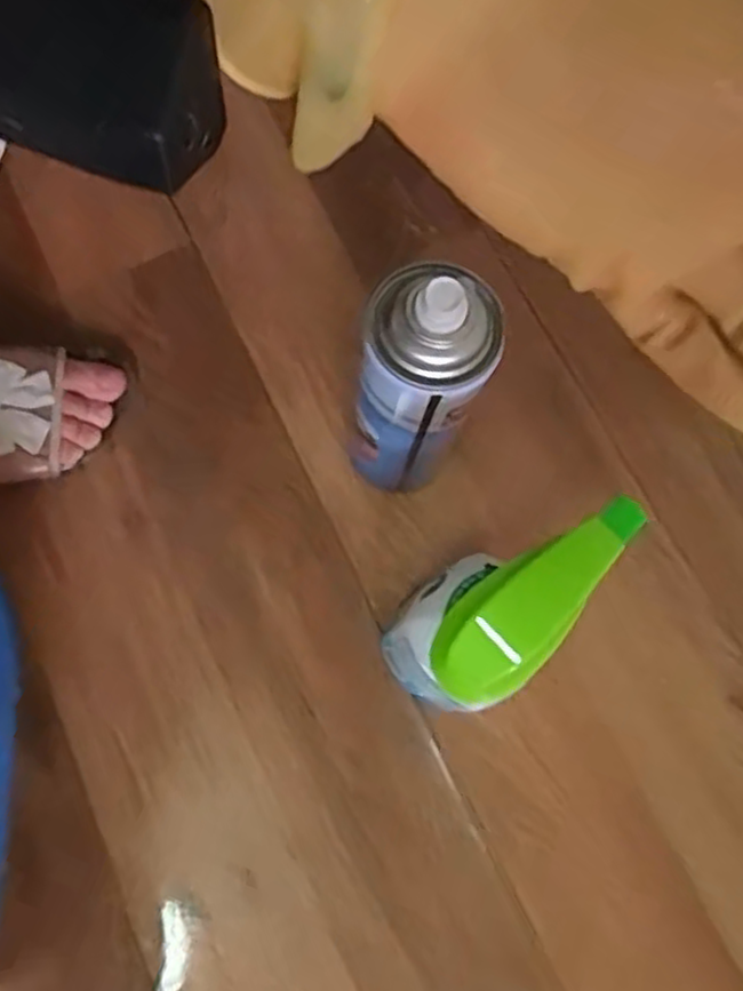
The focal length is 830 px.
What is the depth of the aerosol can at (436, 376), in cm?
43.9
